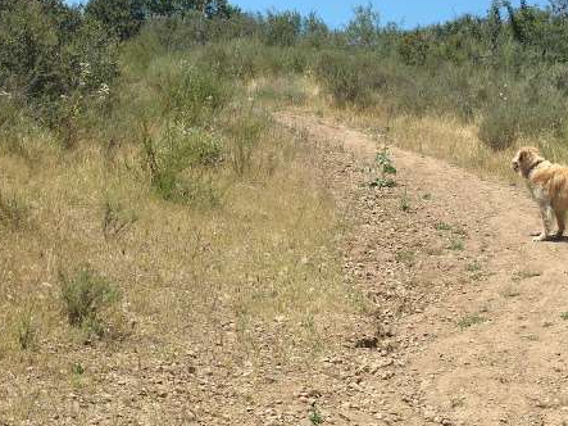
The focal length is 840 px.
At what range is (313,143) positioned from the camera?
14323 mm

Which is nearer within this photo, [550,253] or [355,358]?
[355,358]

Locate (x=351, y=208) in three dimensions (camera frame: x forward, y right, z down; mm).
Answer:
(11341, 924, -57)

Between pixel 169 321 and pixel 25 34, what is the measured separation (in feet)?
20.2

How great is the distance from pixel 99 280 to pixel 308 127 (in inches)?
371

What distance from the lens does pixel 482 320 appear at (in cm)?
774

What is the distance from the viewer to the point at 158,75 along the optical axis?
1493cm

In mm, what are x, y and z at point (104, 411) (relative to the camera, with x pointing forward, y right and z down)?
(5636, -1173, 1309)

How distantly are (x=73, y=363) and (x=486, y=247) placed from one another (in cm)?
558

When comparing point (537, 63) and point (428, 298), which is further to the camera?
point (537, 63)

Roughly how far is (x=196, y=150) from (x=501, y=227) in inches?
158

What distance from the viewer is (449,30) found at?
98.5ft

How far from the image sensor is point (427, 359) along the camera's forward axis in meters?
7.12

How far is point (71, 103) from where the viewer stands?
11565mm

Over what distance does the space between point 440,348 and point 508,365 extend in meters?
0.79

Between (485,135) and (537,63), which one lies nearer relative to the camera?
(485,135)

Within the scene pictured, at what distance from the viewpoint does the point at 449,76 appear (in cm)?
1972

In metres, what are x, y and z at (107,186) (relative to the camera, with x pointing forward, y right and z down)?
(9.62, -1.93, -0.28)

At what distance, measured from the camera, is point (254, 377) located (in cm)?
651

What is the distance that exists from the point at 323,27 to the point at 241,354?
72.9 ft

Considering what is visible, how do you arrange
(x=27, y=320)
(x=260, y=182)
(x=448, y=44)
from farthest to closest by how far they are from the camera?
(x=448, y=44) → (x=260, y=182) → (x=27, y=320)

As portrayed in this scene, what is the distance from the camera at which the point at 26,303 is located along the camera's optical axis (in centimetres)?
662

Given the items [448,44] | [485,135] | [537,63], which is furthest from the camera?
[448,44]
